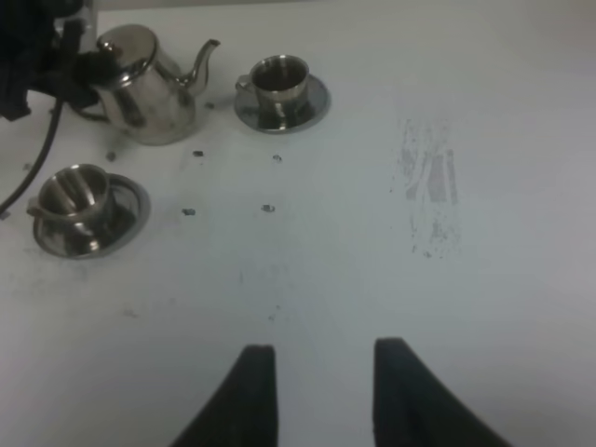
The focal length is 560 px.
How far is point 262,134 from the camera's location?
0.552 metres

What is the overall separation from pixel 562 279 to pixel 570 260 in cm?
2.0

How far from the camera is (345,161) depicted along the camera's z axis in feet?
1.697

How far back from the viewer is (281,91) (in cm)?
52.8

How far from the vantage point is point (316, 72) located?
2.001 feet

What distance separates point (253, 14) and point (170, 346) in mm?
453

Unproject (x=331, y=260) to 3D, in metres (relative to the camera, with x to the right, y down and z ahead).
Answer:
(0.028, 0.026, 0.447)

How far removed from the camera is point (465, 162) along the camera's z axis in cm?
50.2

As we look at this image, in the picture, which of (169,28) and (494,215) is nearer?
(494,215)

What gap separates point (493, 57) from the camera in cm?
59.6

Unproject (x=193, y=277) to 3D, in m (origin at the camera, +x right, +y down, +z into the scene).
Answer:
(-0.082, 0.040, 0.448)

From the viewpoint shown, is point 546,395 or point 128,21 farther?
point 128,21

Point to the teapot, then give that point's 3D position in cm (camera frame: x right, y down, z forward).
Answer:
[141, 88], at (-13.4, -12.0, 48.7)

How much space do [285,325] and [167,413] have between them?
0.100 m

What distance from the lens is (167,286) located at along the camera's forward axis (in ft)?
1.461

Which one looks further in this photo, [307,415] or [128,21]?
[128,21]

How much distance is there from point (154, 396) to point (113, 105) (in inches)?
10.13

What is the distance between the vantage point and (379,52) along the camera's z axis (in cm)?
62.1
